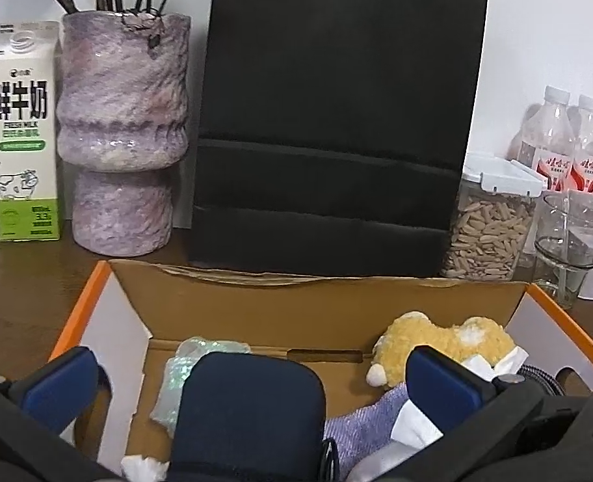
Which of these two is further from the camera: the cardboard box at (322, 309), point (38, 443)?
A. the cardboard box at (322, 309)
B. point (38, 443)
A
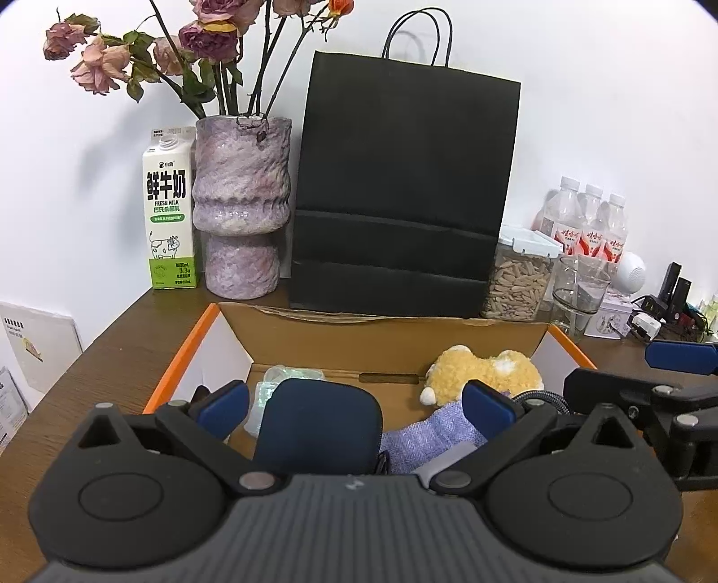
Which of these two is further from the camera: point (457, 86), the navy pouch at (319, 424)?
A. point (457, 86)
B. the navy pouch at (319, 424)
A
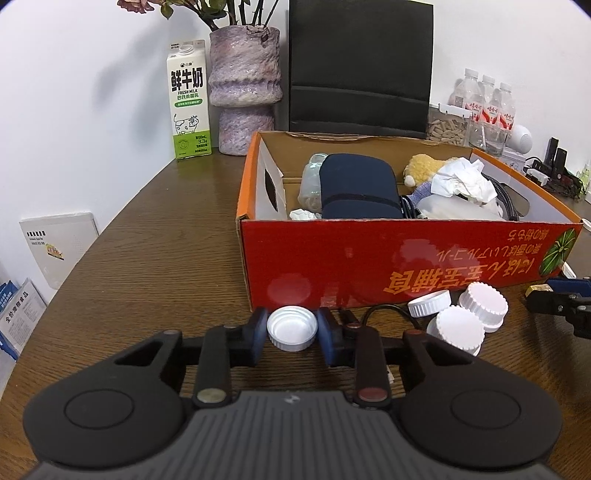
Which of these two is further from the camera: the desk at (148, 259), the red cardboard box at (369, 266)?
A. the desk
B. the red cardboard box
A
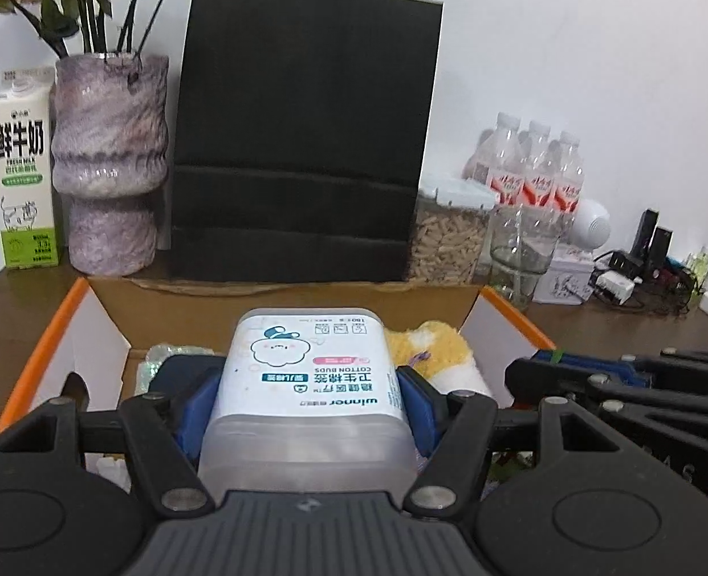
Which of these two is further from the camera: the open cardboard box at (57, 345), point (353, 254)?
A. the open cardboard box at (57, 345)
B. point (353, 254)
B
